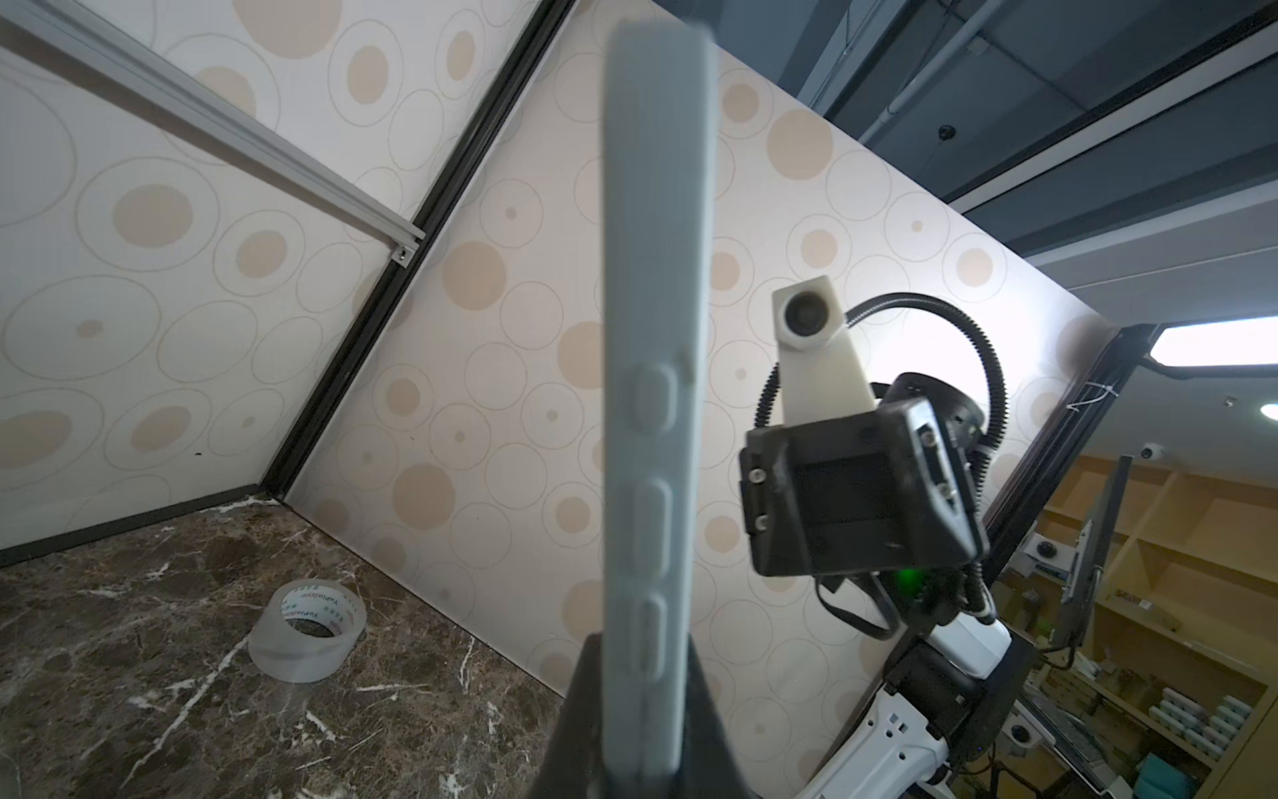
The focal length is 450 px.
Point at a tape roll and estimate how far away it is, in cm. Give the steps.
Pixel: (295, 656)
Endpoints: (266, 607), (347, 655)
Apparent size = √((347 − 266)² + (655 − 607)²) = 94 px
Actual size ≈ 9.4 cm
Distance = focal length × actual size ÷ apparent size = 450 × 9.4 ÷ 94 = 45.0 cm
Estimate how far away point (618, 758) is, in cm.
6.2
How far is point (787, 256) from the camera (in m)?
0.72
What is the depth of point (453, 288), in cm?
73.5
